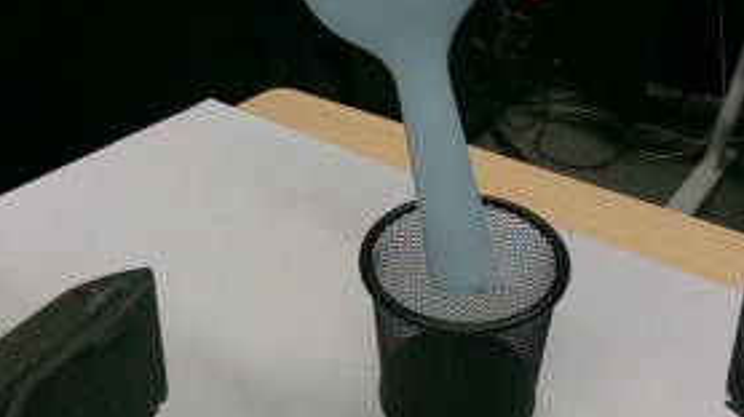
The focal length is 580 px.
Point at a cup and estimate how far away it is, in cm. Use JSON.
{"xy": [464, 332], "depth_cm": 22.1}
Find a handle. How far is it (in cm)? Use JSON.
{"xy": [434, 132], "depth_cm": 21.8}
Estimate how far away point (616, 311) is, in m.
0.355
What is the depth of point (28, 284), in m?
0.393
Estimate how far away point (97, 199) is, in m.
0.472
